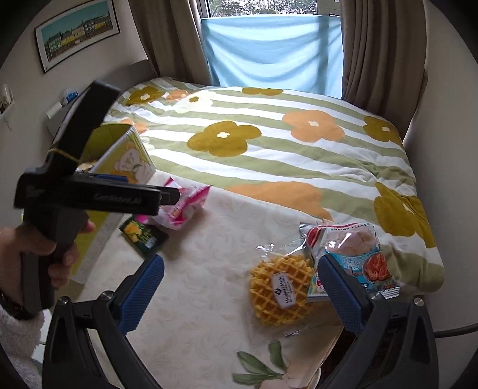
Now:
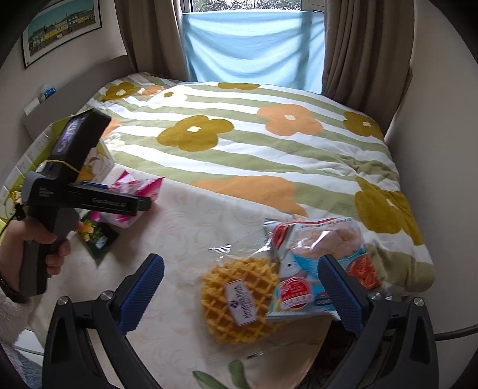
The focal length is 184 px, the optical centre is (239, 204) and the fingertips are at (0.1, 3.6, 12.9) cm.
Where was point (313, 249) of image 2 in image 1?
[340, 248]
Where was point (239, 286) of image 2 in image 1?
[282, 277]
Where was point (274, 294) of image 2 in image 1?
[312, 280]
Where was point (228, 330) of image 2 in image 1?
[272, 313]
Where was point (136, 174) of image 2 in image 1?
[180, 181]
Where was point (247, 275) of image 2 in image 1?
[288, 268]
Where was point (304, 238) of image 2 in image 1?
[333, 239]
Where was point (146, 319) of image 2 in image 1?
[197, 309]
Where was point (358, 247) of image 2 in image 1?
[374, 246]
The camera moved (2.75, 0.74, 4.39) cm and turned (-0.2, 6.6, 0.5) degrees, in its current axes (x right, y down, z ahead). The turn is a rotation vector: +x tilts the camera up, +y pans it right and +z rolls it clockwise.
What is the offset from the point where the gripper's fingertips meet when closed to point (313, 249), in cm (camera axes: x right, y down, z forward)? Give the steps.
Match in image 1: (340, 248)
Lens distortion: too large to triangulate
Depth by eye ≈ 13.8 cm
Right of the camera ≈ 6.0 cm
Down from the camera ≈ 3.7 cm
Offset = (right, down, depth) − fingertips = (6.0, 3.7, 13.8) − (0.1, 3.6, 12.9) = (5.9, 0.1, 0.9) cm
Would closing now pinch that exact spot? no
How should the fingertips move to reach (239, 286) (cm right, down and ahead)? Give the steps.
Match in image 1: (282, 277)
Lens distortion: too large to triangulate
Depth by eye ≈ 15.6 cm
Right of the camera ≈ 0.0 cm
Down from the camera ≈ 7.5 cm
Offset = (right, down, depth) − fingertips = (0.0, 7.5, 15.6) − (0.1, 3.6, 12.9) = (-0.1, 3.9, 2.7) cm
Would closing now pinch that exact spot? no
